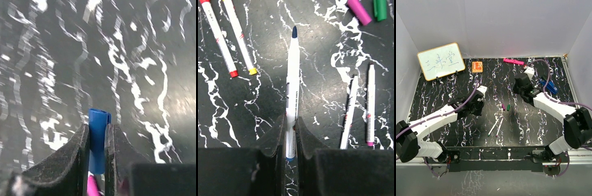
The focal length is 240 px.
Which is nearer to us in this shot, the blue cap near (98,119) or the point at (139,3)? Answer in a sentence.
That's the blue cap near (98,119).
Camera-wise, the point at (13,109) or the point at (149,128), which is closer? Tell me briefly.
The point at (149,128), I think.
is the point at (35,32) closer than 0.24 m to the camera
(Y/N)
N
